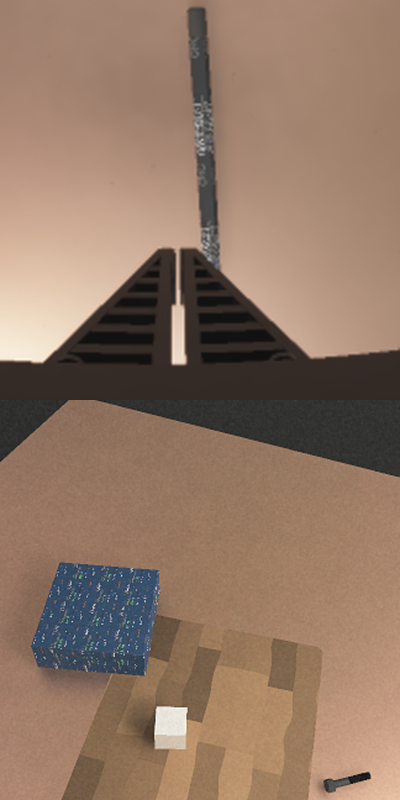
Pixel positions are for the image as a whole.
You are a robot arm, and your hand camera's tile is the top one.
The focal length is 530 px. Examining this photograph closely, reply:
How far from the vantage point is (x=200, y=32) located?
22.4 cm

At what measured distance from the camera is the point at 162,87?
0.783ft

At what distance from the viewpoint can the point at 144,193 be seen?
25.2 cm

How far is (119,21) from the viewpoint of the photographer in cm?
22.9

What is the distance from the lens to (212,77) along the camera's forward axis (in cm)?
23.9

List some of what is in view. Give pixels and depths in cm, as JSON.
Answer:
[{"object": "pencil", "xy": [204, 133], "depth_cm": 23.7}]

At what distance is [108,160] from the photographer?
0.246 meters

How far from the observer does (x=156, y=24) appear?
0.230m
